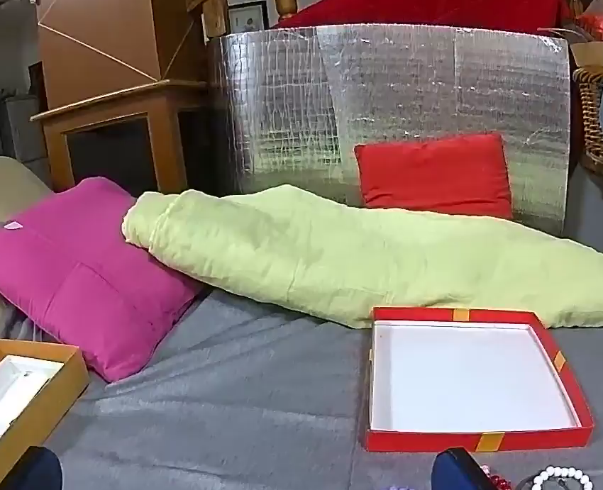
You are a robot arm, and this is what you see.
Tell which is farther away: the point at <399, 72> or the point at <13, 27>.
Probably the point at <13, 27>.
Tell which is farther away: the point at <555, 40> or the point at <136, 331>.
Probably the point at <555, 40>.
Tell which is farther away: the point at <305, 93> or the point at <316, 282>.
Probably the point at <305, 93>.
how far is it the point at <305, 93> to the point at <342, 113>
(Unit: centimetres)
Best guess: 11.3 centimeters.
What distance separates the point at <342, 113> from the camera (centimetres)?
I'd estimate 116.4 centimeters.
